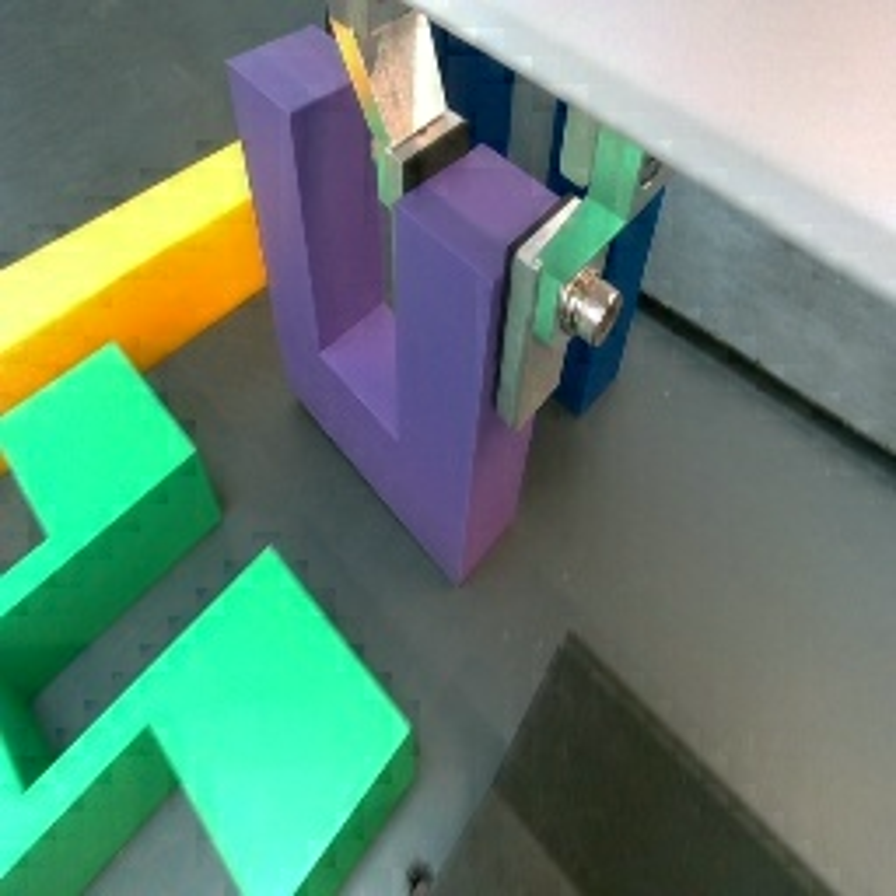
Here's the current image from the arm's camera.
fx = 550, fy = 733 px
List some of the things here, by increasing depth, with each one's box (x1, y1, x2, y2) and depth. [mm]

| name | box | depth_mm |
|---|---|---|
| green block | [0, 550, 416, 896] | 135 |
| green block | [0, 346, 220, 794] | 174 |
| blue block | [434, 28, 514, 158] | 204 |
| blue block | [553, 192, 665, 416] | 214 |
| yellow block | [0, 144, 266, 413] | 225 |

